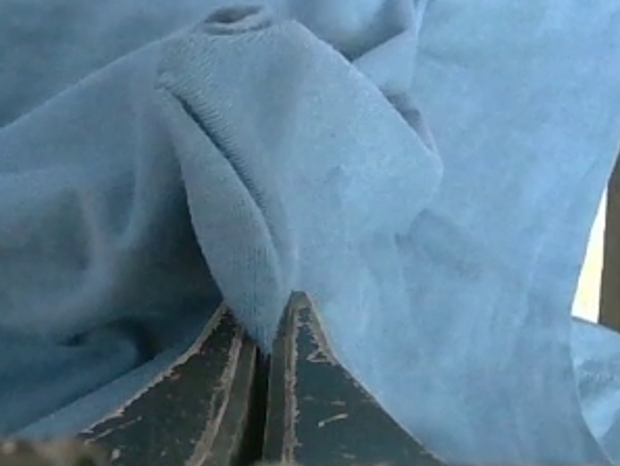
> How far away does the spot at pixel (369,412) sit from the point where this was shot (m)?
0.089
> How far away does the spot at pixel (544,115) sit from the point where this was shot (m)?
0.286
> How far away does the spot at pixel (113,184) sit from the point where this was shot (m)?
0.166
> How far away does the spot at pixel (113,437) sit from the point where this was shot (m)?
0.080
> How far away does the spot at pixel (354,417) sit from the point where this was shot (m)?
0.087
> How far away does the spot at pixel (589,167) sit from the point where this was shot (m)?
0.295
